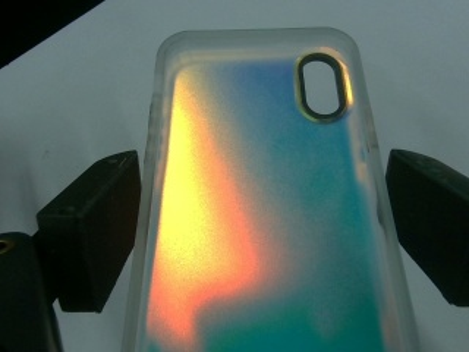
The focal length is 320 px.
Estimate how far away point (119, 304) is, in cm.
17.1
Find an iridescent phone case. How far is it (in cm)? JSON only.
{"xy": [267, 220], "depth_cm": 8.3}
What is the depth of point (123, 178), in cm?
8.0
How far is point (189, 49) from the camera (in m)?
0.103
